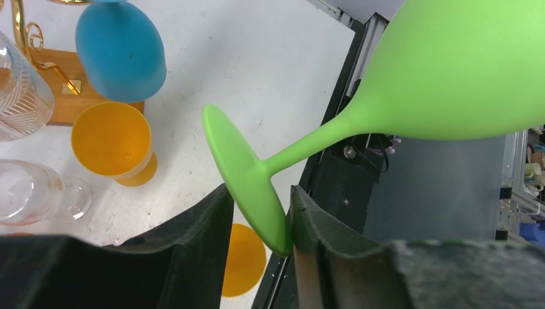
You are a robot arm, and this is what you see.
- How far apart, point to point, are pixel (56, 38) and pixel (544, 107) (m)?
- 0.609m
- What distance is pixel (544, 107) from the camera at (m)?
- It's about 0.095m away.
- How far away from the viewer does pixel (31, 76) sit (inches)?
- About 7.9in.
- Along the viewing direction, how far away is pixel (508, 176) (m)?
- Maybe 0.744m.
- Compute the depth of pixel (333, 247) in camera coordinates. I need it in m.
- Looks like 0.068m.
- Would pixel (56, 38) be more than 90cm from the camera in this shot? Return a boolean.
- False
